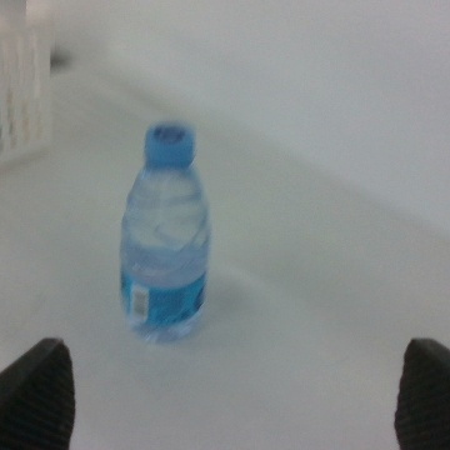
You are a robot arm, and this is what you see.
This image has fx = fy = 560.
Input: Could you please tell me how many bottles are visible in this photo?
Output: Just one
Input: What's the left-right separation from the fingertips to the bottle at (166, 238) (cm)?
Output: 3.4 cm left
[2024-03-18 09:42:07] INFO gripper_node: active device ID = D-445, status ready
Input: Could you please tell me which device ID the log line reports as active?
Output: The active device ID is D-445.
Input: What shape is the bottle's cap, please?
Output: Short and cylindrical
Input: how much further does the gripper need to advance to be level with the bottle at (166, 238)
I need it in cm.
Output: Around 24.1 cm
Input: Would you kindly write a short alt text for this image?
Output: Clear plastic bottle with blue cap on a pale surface
